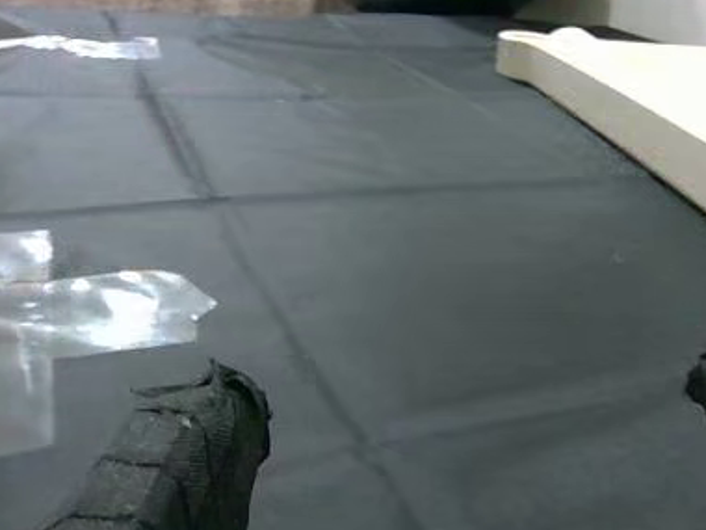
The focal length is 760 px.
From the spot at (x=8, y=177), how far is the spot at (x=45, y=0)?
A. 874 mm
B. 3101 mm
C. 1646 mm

A.

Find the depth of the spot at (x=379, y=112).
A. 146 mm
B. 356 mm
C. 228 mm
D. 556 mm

D.

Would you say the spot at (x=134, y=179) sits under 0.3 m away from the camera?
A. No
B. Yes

A.

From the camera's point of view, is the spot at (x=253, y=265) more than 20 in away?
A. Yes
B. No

B.

